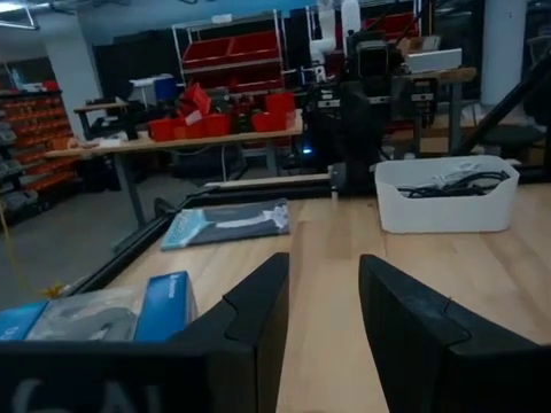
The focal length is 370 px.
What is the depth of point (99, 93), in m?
5.30
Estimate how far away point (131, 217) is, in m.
3.94
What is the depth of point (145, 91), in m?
5.02
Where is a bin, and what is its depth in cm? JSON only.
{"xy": [444, 204], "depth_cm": 52.8}
